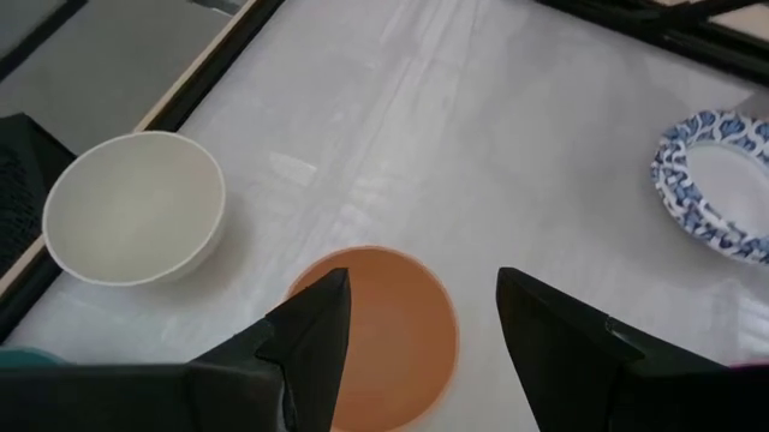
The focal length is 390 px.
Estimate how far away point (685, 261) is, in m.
0.455
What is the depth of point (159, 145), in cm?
37.4
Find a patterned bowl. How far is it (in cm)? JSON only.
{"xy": [715, 184], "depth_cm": 47.4}
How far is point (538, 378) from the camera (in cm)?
8.3
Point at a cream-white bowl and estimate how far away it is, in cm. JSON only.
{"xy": [133, 207], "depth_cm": 39.2}
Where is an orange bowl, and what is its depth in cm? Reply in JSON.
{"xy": [403, 318], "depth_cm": 37.4}
